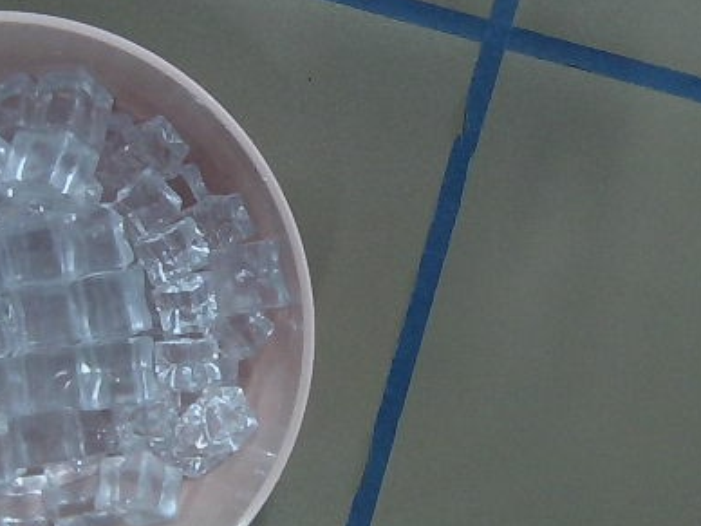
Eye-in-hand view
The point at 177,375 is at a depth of 304 millimeters.
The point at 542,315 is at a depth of 363 millimeters.
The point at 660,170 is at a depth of 363 millimeters.
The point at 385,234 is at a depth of 359 millimeters.
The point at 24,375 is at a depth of 295 millimeters.
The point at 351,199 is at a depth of 358 millimeters.
